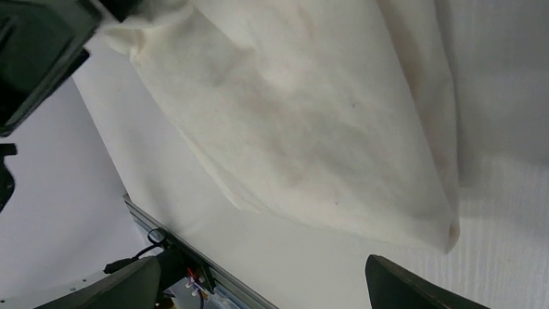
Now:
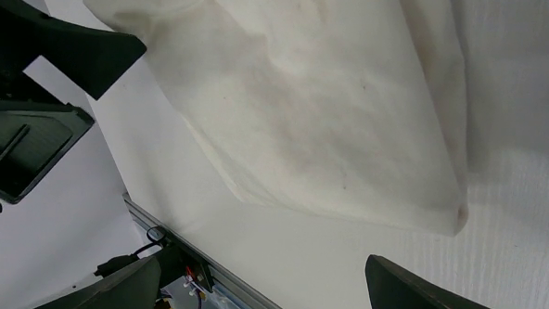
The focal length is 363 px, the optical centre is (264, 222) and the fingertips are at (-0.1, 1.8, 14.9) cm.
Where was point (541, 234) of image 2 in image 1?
[534, 248]
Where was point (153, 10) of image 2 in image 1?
[143, 21]
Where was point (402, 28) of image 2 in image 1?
[388, 47]
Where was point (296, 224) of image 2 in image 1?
[293, 230]
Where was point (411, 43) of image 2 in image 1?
[398, 63]
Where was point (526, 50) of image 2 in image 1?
[514, 67]
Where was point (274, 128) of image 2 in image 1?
[266, 142]
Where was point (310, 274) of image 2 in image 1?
[309, 279]
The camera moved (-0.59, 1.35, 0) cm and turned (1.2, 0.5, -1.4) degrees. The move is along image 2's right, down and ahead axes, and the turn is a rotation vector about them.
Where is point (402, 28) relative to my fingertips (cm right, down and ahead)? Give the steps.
Same point in image 1: (388, 47)
Lens distortion: small
With the camera's turn undone = (388, 47) rotated by (-1.2, -0.5, 1.4) degrees = (387, 60)
Disparity in y = 60 - 28 = 32 px
Pixels from centre = 60 - 222 = -162 px
Depth = (focal length × move down - pixels from centre × move ahead) / disparity = (363 × 1.35 - (-162) × 0) / 32 = (490.05 - 0) / 32 = 490.05 / 32 = 15.3 cm
Right of the camera = (x - centre x) × depth / focal length = (402 - 264) × 15.3 / 363 = 5.8 cm
Down from the camera = (y - centre y) × depth / focal length = (28 - 222) × 15.3 / 363 = -8.2 cm
Offset = (right, down, depth) - fingertips = (5.8, -8.2, 15.3) - (-0.1, 1.8, 14.9) = (5.9, -10.0, 0.4) cm
Between the fingers? no
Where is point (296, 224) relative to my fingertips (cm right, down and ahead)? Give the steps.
Same point in image 1: (293, 230)
Lens distortion: small, but there's too little parallax to triangulate reliably
Depth ≈ 32.3 cm
Right of the camera = (x - centre x) × depth / focal length = (296 - 264) × 32.3 / 363 = 2.8 cm
Down from the camera = (y - centre y) × depth / focal length = (224 - 222) × 32.3 / 363 = 0.2 cm
Offset = (right, down, depth) - fingertips = (2.8, 0.2, 32.3) - (-0.1, 1.8, 14.9) = (2.9, -1.6, 17.4) cm
Between the fingers? no
